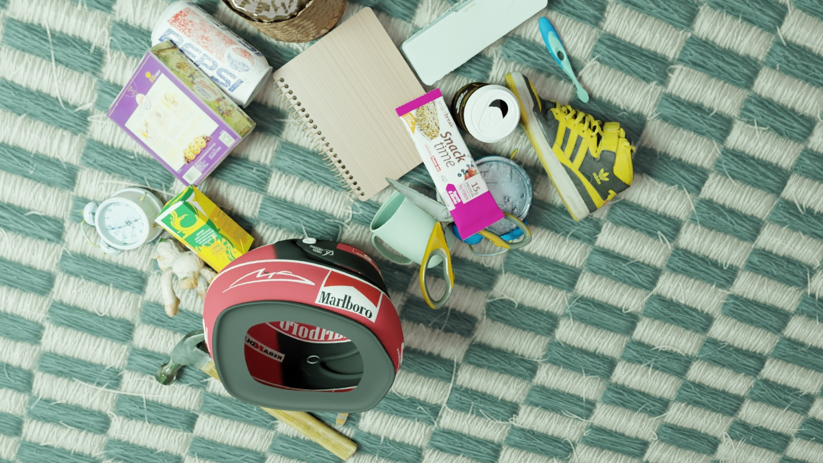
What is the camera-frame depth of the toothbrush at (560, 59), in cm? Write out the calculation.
Edges: (540, 17), (583, 102)
Real size parallel to the image plane ~ 13.4 cm
Size in the image = sqrt((583 - 540)**2 + (102 - 17)**2) = 95 px
Focal length ~ 590 px
Depth = focal length * real size / size in the image = 590 * 13.4 / 95 = 83.2 cm
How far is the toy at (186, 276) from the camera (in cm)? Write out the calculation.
Edges: (171, 238), (171, 317)
Real size parallel to the image plane ~ 11.2 cm
Size in the image = 317 - 238 = 79 px
Depth = focal length * real size / size in the image = 590 * 11.2 / 79 = 83.6 cm
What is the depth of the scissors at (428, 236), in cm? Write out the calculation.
Edges: (383, 203), (526, 245)
Real size parallel to the image plane ~ 20.3 cm
Size in the image = sqrt((526 - 383)**2 + (245 - 203)**2) = 149 px
Depth = focal length * real size / size in the image = 590 * 20.3 / 149 = 80.4 cm
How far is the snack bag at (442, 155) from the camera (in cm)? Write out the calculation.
Edges: (416, 98), (483, 229)
Real size parallel to the image plane ~ 19.6 cm
Size in the image = sqrt((483 - 416)**2 + (229 - 98)**2) = 147 px
Depth = focal length * real size / size in the image = 590 * 19.6 / 147 = 78.7 cm
